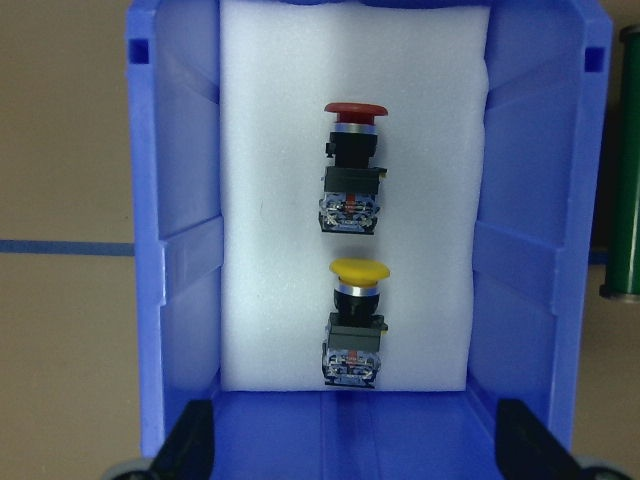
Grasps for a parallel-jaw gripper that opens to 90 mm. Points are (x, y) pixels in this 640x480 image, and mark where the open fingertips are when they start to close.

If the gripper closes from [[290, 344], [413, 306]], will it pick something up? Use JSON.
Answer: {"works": true}

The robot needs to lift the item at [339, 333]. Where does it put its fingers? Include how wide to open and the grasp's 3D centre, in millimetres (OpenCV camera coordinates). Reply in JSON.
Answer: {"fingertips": [[309, 313], [400, 321]], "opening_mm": 61, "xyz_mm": [22, 51, 310]}

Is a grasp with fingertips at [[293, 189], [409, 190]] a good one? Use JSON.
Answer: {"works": true}

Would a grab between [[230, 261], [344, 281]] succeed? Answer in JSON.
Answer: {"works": false, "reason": "misses"}

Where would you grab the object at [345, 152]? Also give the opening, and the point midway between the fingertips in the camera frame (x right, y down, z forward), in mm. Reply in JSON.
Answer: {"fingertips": [[307, 168], [399, 173]], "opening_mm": 59, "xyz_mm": [20, -45, 296]}

